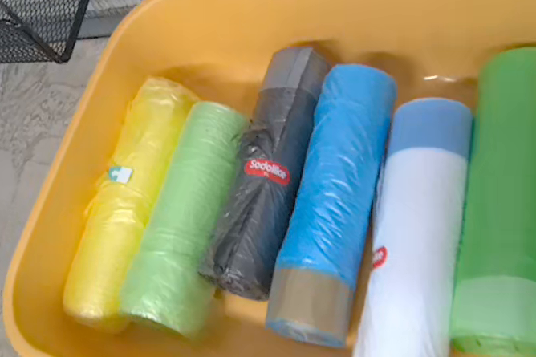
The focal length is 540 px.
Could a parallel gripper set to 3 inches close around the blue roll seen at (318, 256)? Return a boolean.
True
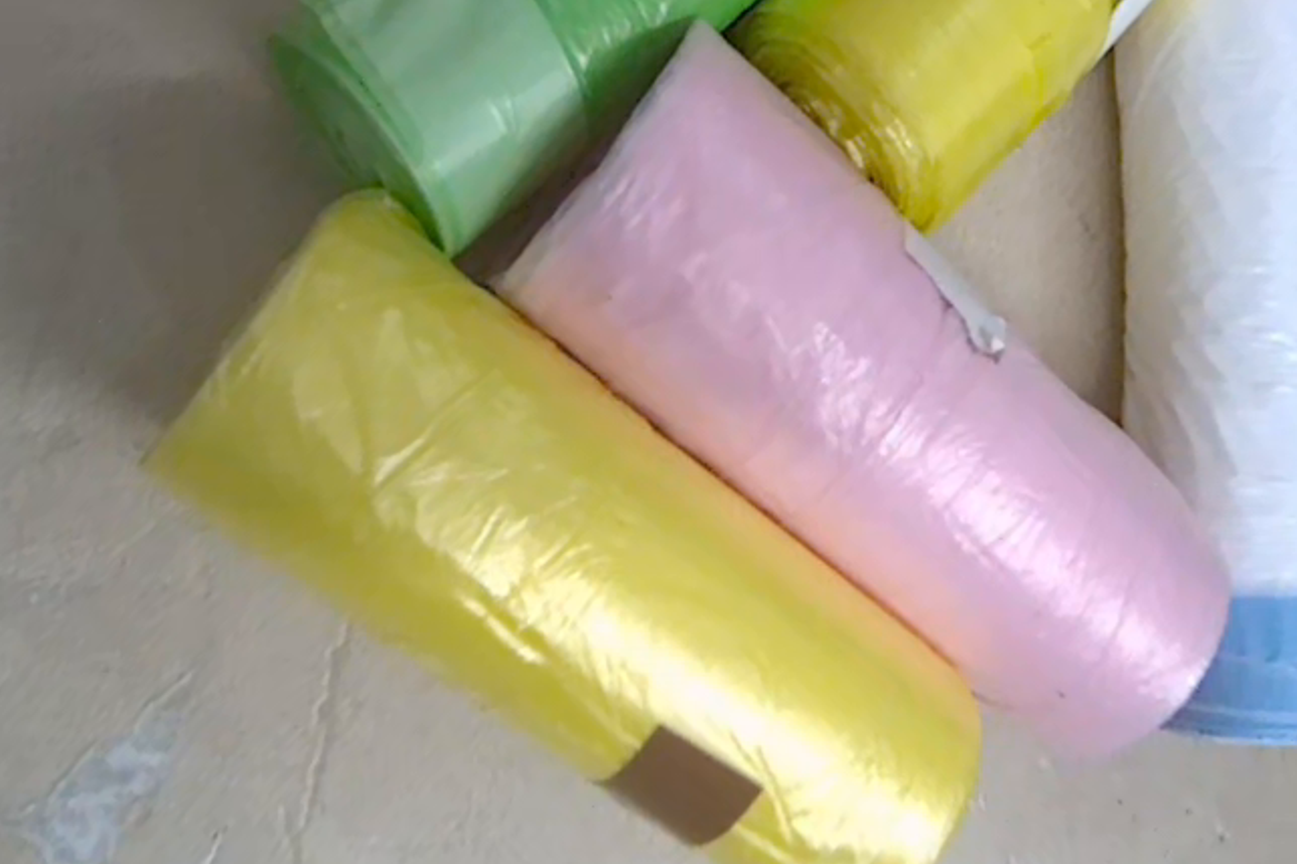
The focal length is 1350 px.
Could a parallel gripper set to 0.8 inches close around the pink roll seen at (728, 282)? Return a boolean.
False
